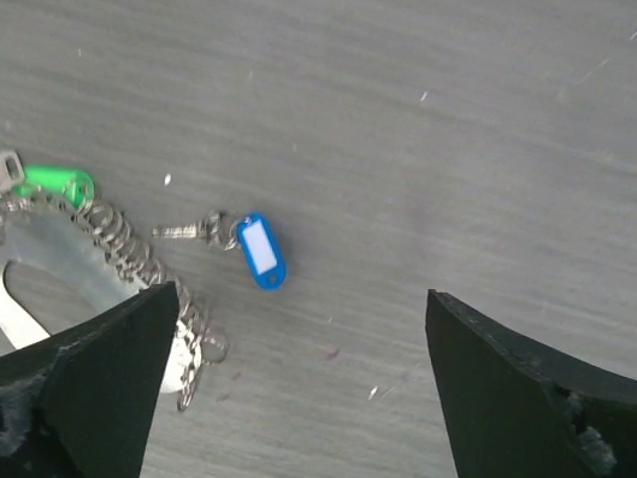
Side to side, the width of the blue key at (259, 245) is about 0.02 m.
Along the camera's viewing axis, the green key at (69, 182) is 0.28 m out.
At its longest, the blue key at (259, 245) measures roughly 0.05 m.
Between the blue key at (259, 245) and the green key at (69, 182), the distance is 0.12 m.
